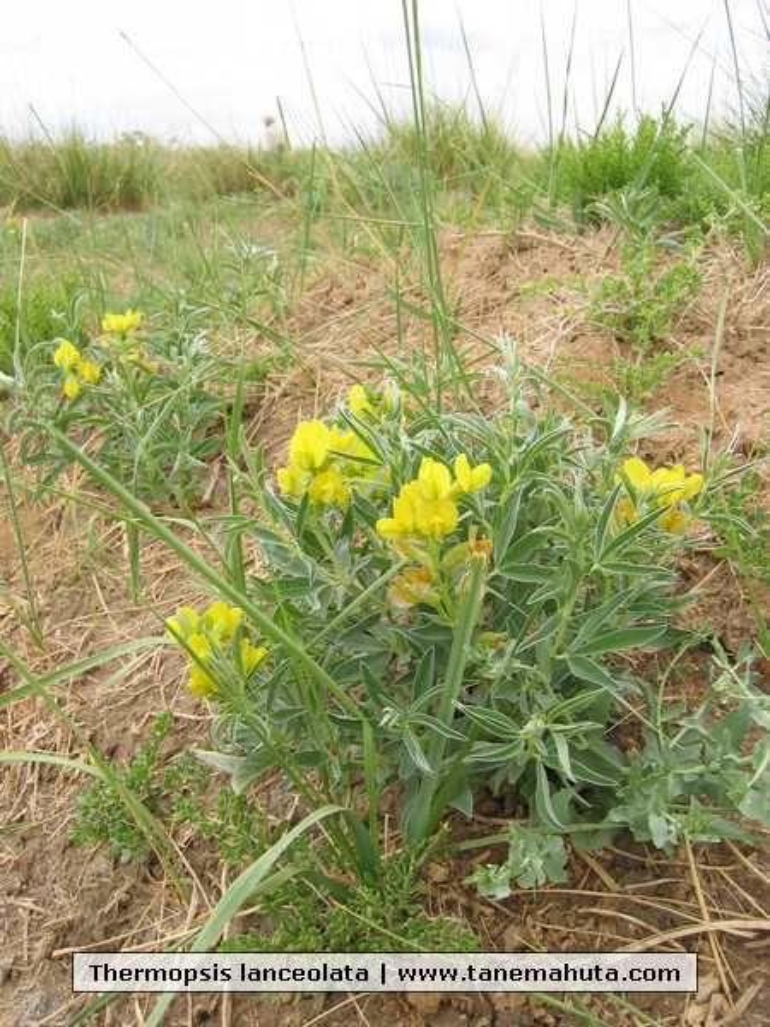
**How long is the small yellow flower sprig at (430, 531) in actual size?**
About 73 mm.

**Width of the small yellow flower sprig at (430, 531) please.**
About 51 mm.

**In three-dimensional space, how far apart are the small yellow flower sprig at (430, 531) and the green stem at (445, 711)?**
About 87 mm.

